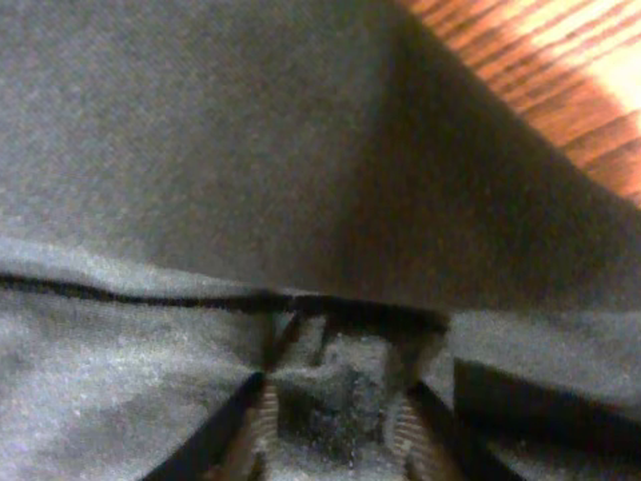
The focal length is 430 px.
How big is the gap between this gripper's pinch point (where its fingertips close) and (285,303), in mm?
24

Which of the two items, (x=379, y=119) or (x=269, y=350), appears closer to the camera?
(x=379, y=119)

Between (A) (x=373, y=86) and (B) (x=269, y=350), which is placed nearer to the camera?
(A) (x=373, y=86)

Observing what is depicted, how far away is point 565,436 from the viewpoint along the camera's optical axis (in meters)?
0.107

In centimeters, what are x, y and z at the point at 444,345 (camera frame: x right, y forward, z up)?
(2.9, 10.2, -2.5)

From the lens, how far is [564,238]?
0.076m

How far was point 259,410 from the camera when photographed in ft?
0.284

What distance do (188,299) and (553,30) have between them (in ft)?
0.305

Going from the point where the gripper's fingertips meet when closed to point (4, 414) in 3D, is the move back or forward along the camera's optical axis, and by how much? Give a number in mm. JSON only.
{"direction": "forward", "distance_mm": 25}

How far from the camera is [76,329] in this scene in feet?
0.353

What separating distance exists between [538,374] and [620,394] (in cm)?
1.9

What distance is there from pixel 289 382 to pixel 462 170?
61 mm

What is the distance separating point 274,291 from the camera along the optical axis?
3.98 inches

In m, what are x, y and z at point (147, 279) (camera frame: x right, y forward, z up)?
(-0.040, 0.102, -0.009)

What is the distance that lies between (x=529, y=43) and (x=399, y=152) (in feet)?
0.094

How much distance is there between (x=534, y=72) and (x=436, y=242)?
1.35 inches

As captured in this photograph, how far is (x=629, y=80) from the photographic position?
7.3 cm

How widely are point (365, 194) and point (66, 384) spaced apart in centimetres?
9.3

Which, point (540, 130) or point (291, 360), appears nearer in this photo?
point (540, 130)

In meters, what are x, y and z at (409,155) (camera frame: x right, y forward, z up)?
(0.015, 0.075, 0.015)

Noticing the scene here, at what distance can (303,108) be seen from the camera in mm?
73

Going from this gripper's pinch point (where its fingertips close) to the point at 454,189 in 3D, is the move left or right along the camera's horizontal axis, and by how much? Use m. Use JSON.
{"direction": "right", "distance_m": 0.021}

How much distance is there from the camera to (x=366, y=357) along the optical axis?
95 millimetres

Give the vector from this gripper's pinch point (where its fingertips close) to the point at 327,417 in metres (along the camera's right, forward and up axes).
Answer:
(-0.001, 0.007, -0.007)

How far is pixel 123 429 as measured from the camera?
0.380 ft
